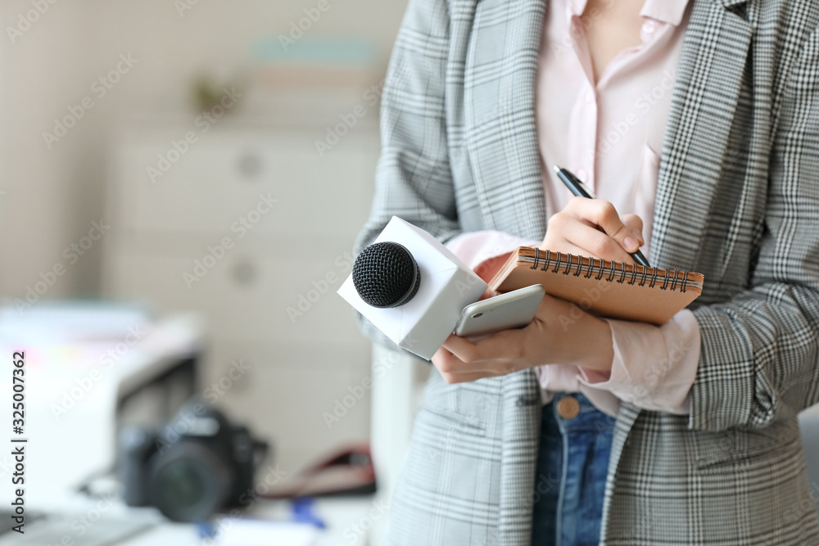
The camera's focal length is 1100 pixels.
(1) How much extra depth does the camera lens at (188, 482) have over the black pen at (590, 194), in mm? Just the number.
Solution: 481
(2) which one is more distant the spot at (75, 322) or the spot at (158, 440)
Solution: spot at (75, 322)
(3) The white smartphone — depth, in mm? Just the number.
Solution: 668
(4) Quick one: the spot at (38, 409) or the spiral notebook, which is farther out from the camera?
Solution: spot at (38, 409)
(5) which is deeper the spot at (739, 365) or the handheld microphone at (412, 286)
Solution: spot at (739, 365)
(6) Measure the straight-line distance from the black pen at (590, 194) to the white smartphone at (500, 312). Report lengths in mm. Just the number.
Solution: 143
(7) Please estimate how far the camera lens at (188, 482) lies from the handheld microphone at (412, 286). Report lengths in mm. Just the number.
Solution: 676
